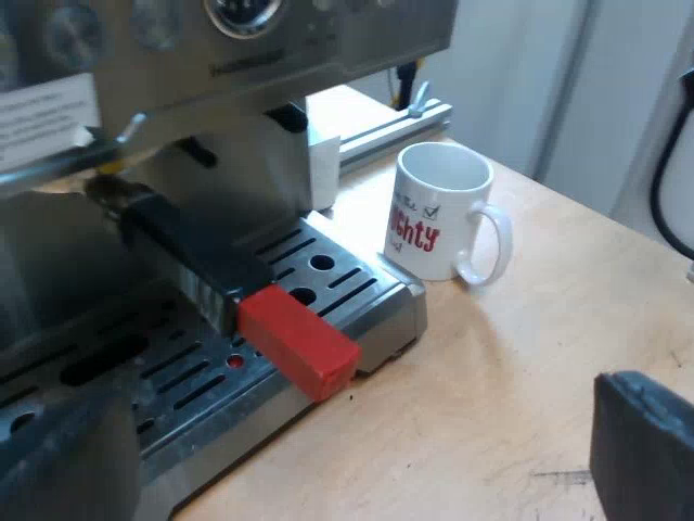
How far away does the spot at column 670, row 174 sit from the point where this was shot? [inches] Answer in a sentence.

The camera is separated from the spot at column 670, row 174 by 50.0 in.

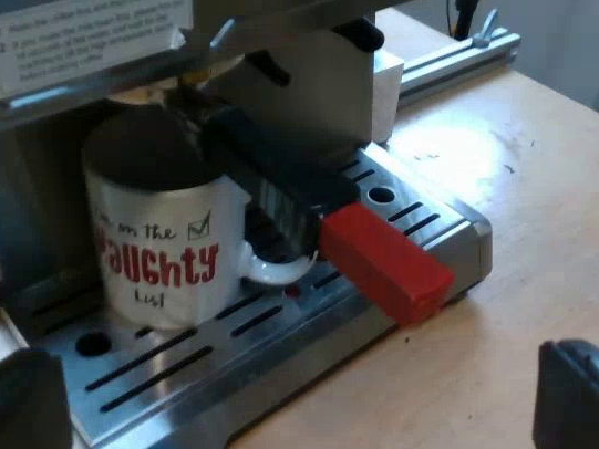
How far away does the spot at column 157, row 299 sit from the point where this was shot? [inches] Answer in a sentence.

The camera is separated from the spot at column 157, row 299 by 14.0 in.

